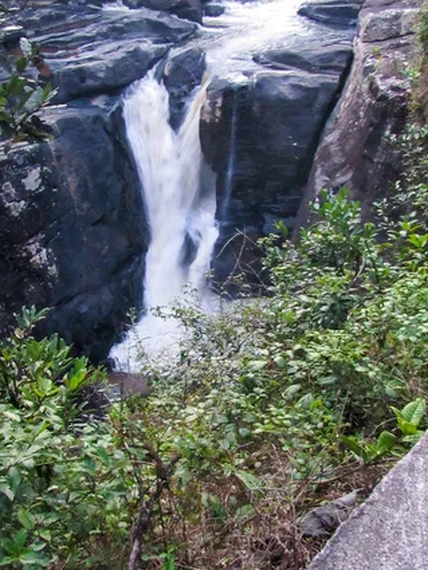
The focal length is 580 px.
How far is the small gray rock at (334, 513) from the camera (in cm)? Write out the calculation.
Endpoints: (297, 527), (362, 498)
True span ≈ 24.1 cm
Span in pixels = √((362 - 297)² + (527 - 498)²) = 71 px
Distance from the camera = focal length × true span / span in pixels = 580 × 24.1 / 71 = 196.9 cm
